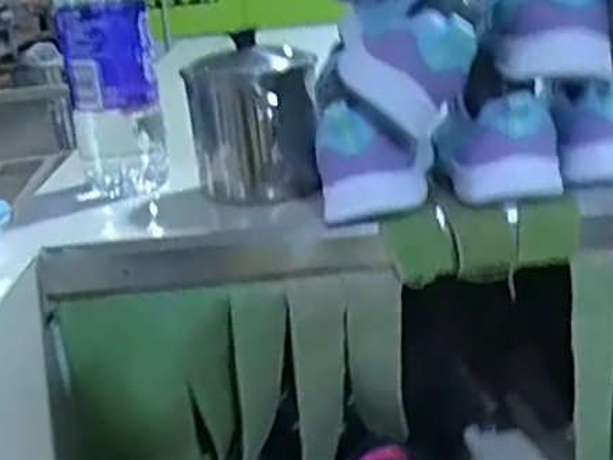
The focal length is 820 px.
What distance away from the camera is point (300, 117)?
0.518 meters

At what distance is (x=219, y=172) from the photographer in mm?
551

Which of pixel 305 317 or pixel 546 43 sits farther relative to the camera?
pixel 305 317

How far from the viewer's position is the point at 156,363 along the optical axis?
1.681 feet

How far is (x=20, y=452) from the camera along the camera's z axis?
0.437 m

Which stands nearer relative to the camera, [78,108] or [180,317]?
[180,317]

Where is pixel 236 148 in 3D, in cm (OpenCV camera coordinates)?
(-4.7, -5.4, 54.5)

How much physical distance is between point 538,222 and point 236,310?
0.190m

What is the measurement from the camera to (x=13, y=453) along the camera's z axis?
0.432m

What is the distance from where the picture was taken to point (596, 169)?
1.637ft

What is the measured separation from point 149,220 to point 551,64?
11.14 inches

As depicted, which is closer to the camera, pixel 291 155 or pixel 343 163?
pixel 343 163

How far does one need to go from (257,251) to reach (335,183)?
0.094 m

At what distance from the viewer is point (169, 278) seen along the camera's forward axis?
511 mm

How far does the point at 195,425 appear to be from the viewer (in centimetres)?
55.1

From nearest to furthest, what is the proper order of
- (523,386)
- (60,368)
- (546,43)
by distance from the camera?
(546,43) < (60,368) < (523,386)

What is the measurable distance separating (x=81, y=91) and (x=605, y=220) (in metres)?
0.348

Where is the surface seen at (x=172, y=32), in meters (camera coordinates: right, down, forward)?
(-0.296, -0.435, 1.803)

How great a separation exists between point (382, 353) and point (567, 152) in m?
0.173

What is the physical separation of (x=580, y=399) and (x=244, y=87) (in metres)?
0.293

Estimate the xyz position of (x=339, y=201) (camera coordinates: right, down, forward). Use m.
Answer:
(0.019, -0.017, 0.476)

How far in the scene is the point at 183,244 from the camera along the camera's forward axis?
0.499 meters

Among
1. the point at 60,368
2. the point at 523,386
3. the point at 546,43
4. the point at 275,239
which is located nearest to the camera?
the point at 546,43
